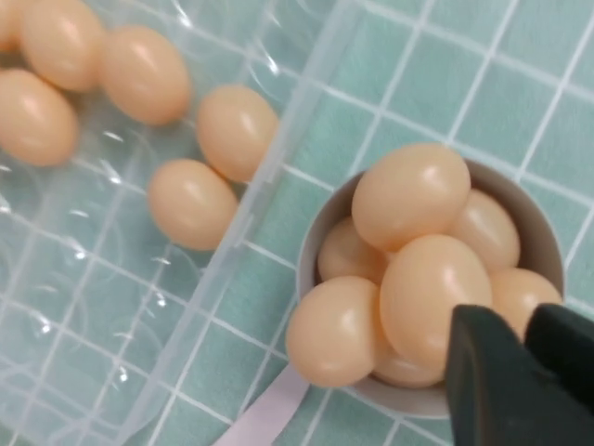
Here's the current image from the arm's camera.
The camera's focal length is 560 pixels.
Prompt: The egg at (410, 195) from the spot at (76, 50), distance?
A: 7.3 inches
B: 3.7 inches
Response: A

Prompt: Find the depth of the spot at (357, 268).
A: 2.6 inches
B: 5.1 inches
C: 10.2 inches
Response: C

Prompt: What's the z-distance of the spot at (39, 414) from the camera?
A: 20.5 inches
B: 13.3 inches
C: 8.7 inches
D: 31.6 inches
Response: B

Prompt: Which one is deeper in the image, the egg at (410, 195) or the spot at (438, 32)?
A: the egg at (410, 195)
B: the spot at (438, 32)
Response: B

